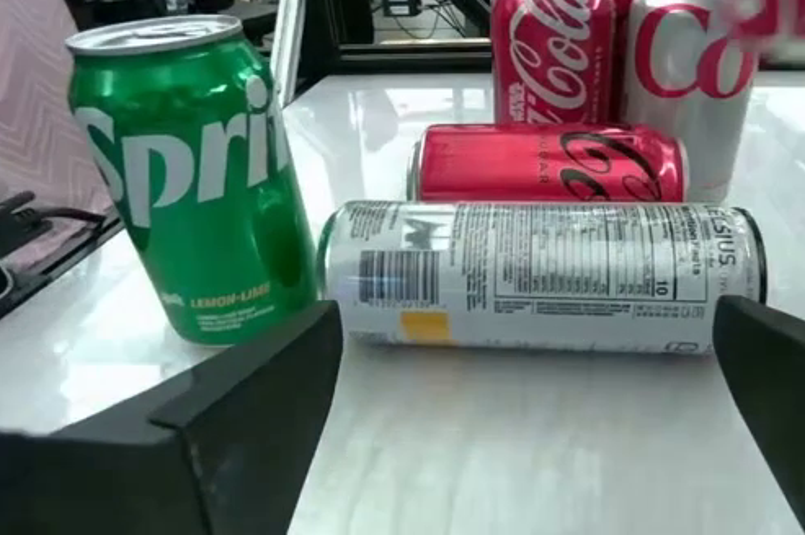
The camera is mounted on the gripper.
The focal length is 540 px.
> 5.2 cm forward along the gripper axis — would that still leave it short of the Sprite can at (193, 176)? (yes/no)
Yes
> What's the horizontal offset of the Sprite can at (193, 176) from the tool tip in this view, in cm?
10.5 cm left, approximately.
